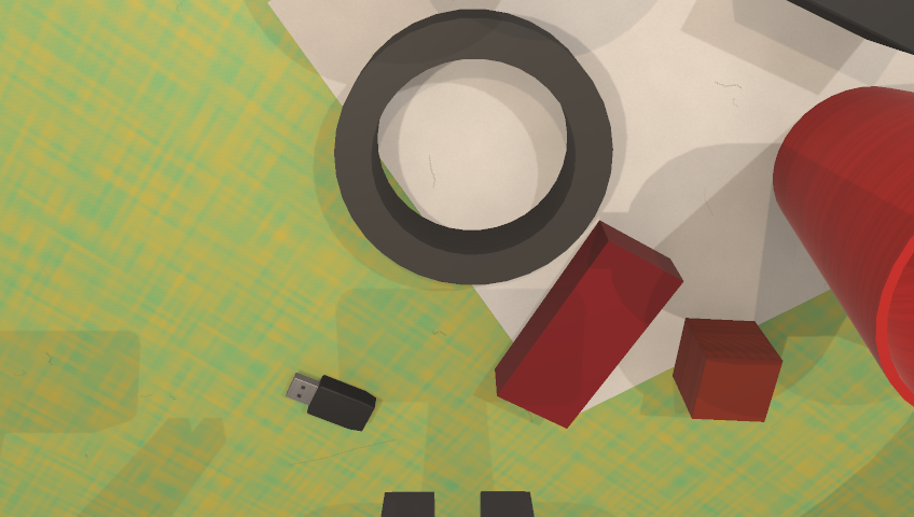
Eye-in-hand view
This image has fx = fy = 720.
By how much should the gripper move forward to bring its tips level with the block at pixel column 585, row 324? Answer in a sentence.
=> The forward distance from the fingertips along the tool axis to the block at pixel column 585, row 324 is 181 millimeters.
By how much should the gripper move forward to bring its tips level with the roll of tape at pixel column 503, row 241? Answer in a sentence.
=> The forward distance from the fingertips along the tool axis to the roll of tape at pixel column 503, row 241 is 186 millimeters.
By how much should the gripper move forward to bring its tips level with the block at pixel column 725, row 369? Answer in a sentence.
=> The forward distance from the fingertips along the tool axis to the block at pixel column 725, row 369 is 170 millimeters.
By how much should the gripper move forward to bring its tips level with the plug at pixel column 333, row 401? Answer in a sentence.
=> The forward distance from the fingertips along the tool axis to the plug at pixel column 333, row 401 is 193 millimeters.
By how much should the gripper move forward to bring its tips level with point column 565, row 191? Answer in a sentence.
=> The forward distance from the fingertips along the tool axis to point column 565, row 191 is 184 millimeters.
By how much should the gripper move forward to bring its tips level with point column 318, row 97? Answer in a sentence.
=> The forward distance from the fingertips along the tool axis to point column 318, row 97 is 205 millimeters.
